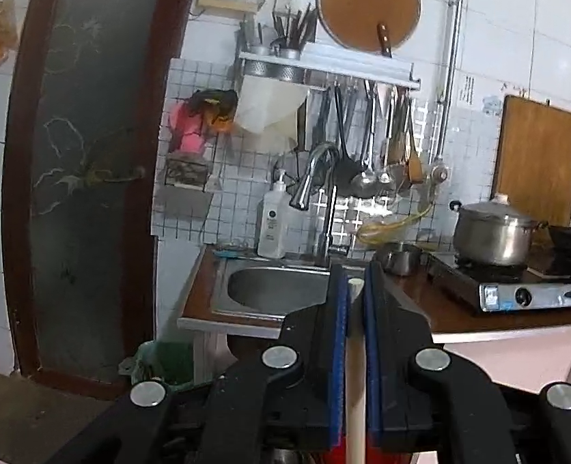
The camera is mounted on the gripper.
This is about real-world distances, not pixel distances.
Query: How far is the spot at pixel x=564, y=50 to the spot at pixel x=204, y=24? A rough figure will do.
Result: 1.5 meters
Query: How far is the spot at pixel x=268, y=65 to the spot at pixel x=455, y=288? A rough figure will do.
Result: 0.9 meters
Query: How far is the spot at pixel x=263, y=280 to the spot at pixel x=470, y=147? A rough figure will do.
Result: 0.9 meters
Query: How far does the spot at pixel x=564, y=50 lie from the point of view of this shot? A rough figure will do.
Result: 1.4 meters
Query: If I'm looking through this camera, how far away is the spot at pixel x=213, y=93? A rough figure will do.
Result: 1.2 meters
